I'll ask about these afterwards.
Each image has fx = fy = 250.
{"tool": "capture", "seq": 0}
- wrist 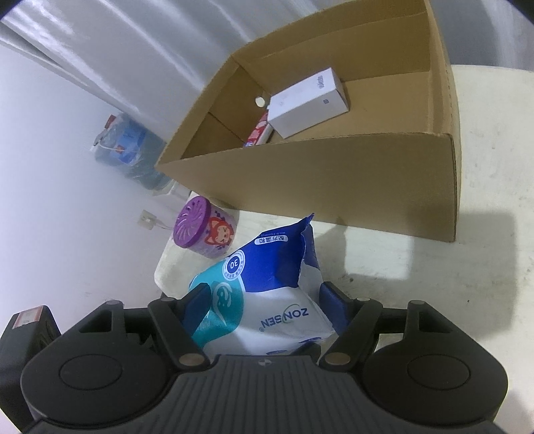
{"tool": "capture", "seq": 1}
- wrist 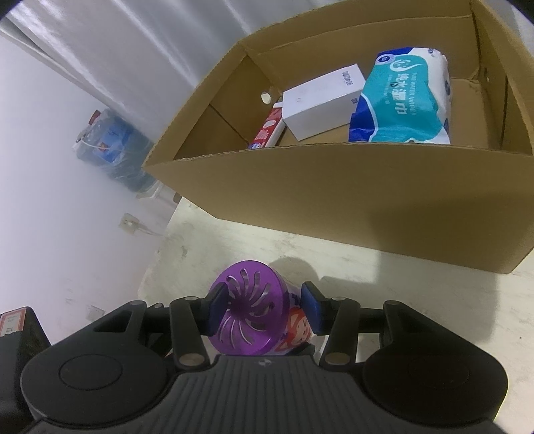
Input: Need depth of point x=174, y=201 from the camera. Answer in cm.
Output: Around 106.8 cm
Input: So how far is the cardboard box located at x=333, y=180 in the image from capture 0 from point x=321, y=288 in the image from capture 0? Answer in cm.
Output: Around 6.5 cm
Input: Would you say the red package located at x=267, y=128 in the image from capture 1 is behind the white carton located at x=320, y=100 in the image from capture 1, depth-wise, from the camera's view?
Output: Yep
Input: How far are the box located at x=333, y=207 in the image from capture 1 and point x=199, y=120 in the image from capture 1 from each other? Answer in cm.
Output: Around 19.1 cm
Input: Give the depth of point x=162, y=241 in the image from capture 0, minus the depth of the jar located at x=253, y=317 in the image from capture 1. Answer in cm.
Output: 116.8 cm
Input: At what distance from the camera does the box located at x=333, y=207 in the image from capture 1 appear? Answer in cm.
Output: Around 14.0 cm
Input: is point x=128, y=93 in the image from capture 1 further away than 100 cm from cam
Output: Nope
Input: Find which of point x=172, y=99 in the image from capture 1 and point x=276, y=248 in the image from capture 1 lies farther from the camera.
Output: Point x=172, y=99 in the image from capture 1
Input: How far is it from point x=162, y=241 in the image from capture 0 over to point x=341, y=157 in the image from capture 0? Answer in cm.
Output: Around 133.5 cm
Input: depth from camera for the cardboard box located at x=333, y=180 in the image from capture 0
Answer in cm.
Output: Around 14.7 cm
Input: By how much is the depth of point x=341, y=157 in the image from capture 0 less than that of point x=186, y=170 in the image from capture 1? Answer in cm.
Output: 5.6 cm
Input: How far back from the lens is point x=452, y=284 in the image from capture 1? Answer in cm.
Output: Around 12.5 cm
